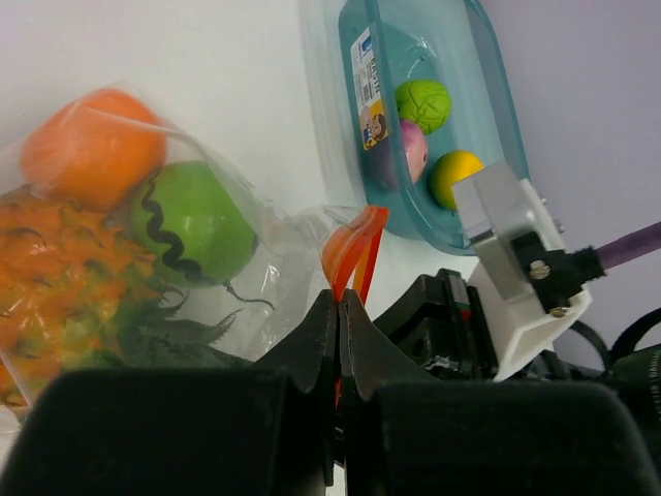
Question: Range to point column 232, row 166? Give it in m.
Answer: I'd estimate 0.358 m.

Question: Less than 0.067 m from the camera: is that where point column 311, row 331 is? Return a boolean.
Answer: false

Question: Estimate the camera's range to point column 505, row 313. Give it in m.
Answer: Close to 0.153 m.

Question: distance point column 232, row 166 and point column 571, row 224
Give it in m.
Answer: I'd say 0.541 m.

